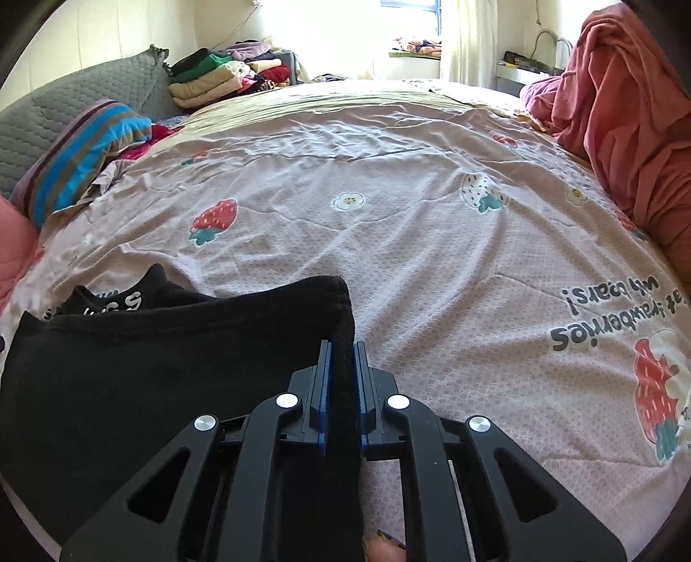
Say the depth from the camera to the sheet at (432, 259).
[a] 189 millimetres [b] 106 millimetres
a

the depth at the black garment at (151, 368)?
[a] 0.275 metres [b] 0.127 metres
b

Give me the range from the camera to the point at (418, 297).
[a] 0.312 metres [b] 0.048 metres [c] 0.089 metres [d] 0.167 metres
d

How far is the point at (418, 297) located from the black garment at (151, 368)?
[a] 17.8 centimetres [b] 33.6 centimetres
a

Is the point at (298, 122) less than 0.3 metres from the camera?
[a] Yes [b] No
b

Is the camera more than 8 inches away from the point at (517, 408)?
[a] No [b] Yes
a

